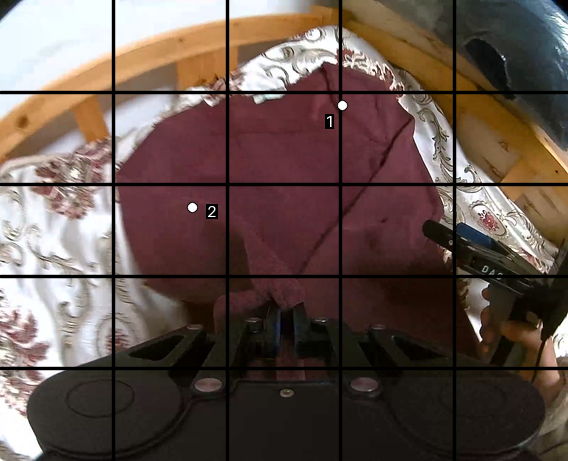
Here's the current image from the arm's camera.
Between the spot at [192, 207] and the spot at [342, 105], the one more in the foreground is the spot at [192, 207].
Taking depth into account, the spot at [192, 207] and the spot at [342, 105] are 10.5 inches apart.
